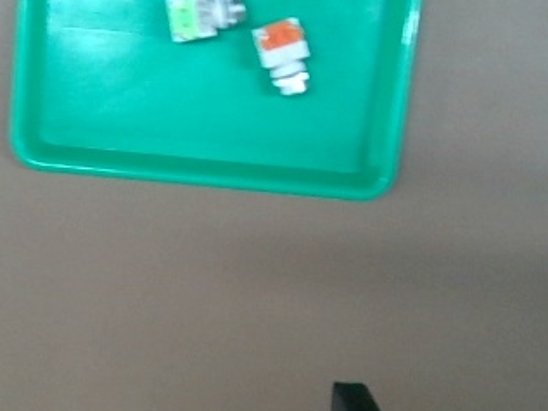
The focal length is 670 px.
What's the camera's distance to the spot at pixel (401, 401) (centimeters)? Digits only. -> 68.3
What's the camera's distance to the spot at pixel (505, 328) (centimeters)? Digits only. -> 68.0
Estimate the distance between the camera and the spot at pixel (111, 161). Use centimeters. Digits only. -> 58.0
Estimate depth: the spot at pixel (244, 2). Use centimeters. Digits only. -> 57.7
